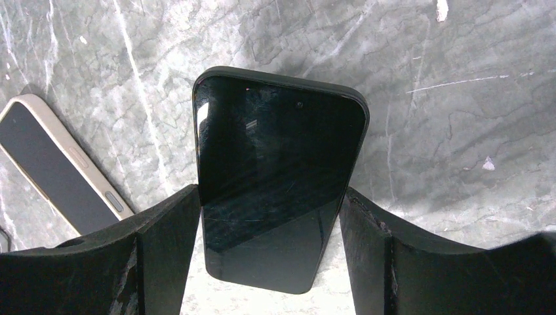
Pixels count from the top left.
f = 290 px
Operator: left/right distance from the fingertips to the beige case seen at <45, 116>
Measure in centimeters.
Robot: Left 16.3 centimeters
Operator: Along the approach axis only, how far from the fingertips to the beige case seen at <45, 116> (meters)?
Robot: About 0.068 meters
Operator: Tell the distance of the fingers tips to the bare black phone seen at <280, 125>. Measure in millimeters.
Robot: About 47 millimeters
